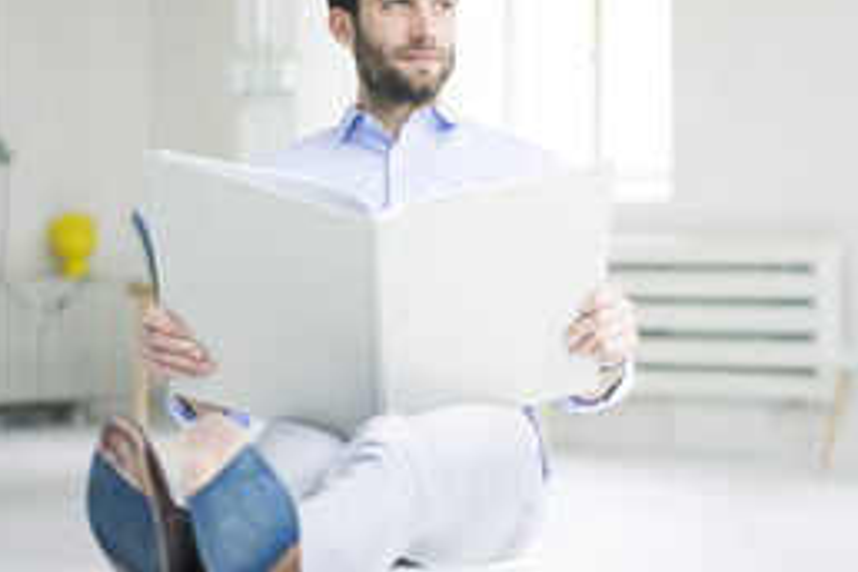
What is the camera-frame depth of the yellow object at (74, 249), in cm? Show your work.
Edge pixels: (72, 211), (72, 278)
Actual size across the view ≈ 30.7 cm
Apparent size = 278 − 211 = 67 px
Focal length ≈ 1760 px
Distance from the camera = focal length × actual size / apparent size = 1760 × 30.7 / 67 = 806.4 cm
